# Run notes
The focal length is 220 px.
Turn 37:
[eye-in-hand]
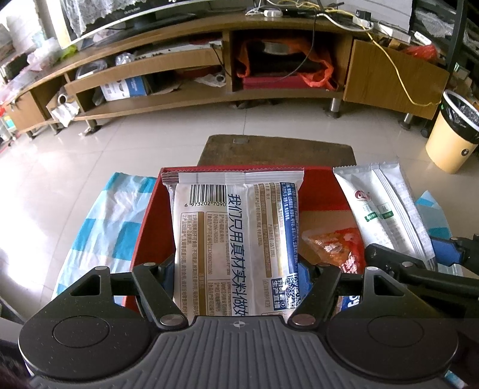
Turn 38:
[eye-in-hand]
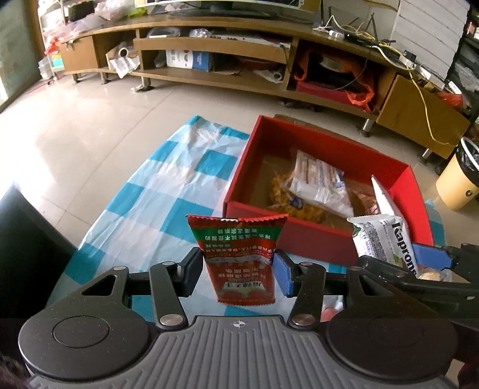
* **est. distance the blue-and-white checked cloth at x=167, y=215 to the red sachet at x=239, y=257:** 17.3 cm
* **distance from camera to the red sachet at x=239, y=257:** 14.3 cm
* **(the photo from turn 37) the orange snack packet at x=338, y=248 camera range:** 21.3 cm
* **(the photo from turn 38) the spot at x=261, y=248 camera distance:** 13.9 cm
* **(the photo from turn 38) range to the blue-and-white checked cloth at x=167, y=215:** 28.7 cm
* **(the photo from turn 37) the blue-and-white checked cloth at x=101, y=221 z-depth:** 28.4 cm
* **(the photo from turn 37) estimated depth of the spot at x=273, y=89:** 70.4 cm
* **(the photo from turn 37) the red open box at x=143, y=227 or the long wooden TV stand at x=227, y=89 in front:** the red open box
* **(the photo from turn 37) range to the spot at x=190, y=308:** 11.0 cm
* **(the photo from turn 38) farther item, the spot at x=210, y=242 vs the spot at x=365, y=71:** the spot at x=365, y=71
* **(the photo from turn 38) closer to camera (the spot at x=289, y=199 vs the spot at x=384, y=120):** the spot at x=289, y=199
